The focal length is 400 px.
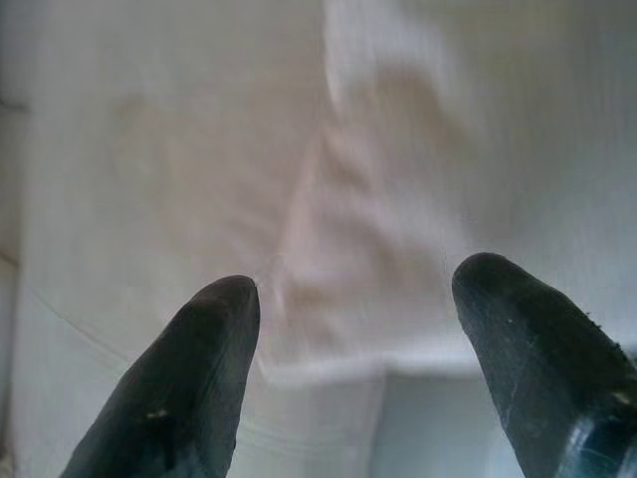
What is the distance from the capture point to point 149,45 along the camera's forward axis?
0.40 m

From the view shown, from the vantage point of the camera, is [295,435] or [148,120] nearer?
[295,435]

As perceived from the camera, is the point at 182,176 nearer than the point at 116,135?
Yes

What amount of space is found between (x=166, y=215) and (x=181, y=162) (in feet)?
0.16

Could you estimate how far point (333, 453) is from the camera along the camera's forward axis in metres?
0.29

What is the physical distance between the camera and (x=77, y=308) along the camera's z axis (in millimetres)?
487

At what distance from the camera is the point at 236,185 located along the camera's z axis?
301mm

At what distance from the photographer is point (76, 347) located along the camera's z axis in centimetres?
48.7

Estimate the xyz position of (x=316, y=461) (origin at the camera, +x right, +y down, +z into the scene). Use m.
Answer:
(-0.001, 0.166, 0.306)

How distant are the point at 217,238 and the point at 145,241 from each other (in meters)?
0.12

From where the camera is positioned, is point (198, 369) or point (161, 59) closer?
point (198, 369)

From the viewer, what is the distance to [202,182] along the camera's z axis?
1.095 ft

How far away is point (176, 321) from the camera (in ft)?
0.25

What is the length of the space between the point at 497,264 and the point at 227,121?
271 mm

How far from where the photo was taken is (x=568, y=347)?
64 mm

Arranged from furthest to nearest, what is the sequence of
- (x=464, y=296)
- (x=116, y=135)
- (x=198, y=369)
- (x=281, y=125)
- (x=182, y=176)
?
(x=116, y=135) > (x=182, y=176) > (x=281, y=125) > (x=464, y=296) > (x=198, y=369)

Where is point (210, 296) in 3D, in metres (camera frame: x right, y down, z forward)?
(-0.023, 0.011, 0.085)

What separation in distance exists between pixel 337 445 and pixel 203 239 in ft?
0.62

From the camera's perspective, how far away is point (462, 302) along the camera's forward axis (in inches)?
3.99

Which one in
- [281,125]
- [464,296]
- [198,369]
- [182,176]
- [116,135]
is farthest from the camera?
[116,135]

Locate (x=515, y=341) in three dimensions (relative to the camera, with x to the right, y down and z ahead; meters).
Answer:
(0.036, 0.018, 0.073)

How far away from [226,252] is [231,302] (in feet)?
0.73
